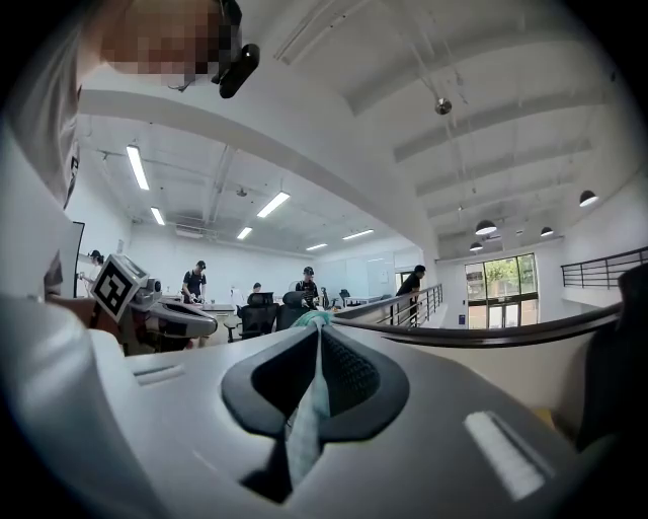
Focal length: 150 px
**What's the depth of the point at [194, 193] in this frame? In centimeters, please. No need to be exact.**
~317 cm

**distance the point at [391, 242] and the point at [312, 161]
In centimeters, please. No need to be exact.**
~503 cm

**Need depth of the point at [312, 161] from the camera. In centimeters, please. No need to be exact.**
~111 cm

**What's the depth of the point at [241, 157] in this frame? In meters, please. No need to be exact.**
~2.50 m

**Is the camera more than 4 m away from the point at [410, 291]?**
nope

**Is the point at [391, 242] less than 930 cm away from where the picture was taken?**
yep

